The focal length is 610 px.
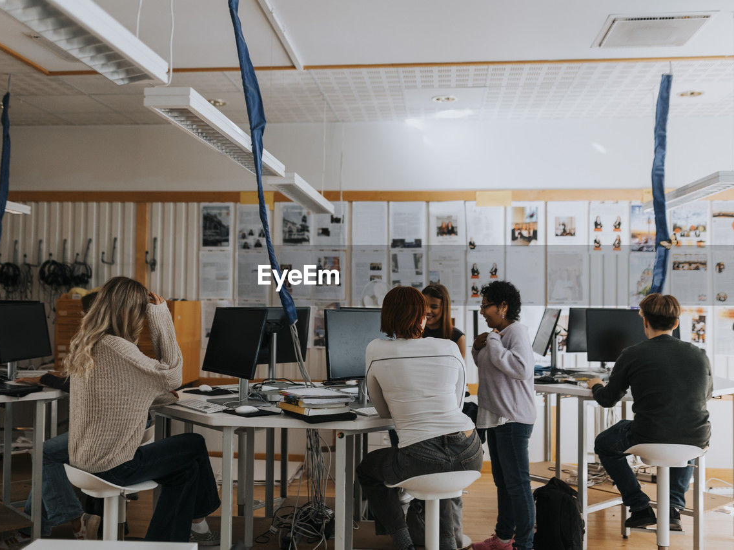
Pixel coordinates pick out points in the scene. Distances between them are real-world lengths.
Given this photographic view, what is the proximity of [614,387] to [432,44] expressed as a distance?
2.37 metres

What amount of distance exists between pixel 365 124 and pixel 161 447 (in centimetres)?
371

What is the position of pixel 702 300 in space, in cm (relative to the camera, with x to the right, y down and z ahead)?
(299, 23, 544)

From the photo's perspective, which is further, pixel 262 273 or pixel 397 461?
pixel 262 273

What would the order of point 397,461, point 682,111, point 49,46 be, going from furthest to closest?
point 682,111, point 49,46, point 397,461

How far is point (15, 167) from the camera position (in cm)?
593

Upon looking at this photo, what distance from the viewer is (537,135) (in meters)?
5.58

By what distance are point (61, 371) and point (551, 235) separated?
410cm

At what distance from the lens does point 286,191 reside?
4.16 m

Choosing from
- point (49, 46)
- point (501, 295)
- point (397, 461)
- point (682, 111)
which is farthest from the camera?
point (682, 111)

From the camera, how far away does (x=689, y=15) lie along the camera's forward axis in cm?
345

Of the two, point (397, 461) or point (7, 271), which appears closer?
point (397, 461)

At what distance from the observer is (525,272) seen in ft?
18.2

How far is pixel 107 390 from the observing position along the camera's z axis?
2731 millimetres

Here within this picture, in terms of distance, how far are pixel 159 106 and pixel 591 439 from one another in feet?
15.1

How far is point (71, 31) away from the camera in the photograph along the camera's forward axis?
1763 millimetres

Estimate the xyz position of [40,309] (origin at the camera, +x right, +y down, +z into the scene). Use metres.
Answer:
(-2.26, 0.24, 4.19)

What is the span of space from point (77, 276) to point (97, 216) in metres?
0.60

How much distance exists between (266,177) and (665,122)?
268cm

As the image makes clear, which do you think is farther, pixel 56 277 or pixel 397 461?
pixel 56 277

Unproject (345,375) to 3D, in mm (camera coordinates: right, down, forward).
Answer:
(-119, 547, 3304)

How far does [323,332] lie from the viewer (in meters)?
5.67

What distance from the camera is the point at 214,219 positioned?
5.77 m
